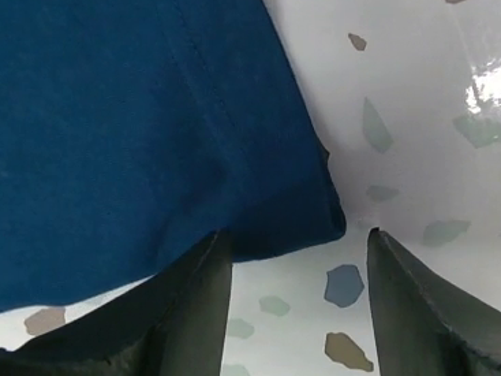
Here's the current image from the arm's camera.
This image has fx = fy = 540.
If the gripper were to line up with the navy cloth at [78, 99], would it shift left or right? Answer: left
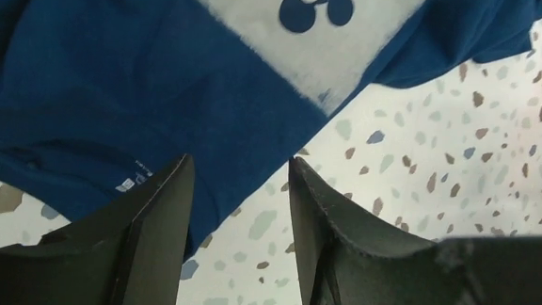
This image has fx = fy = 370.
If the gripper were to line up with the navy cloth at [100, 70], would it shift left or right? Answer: left
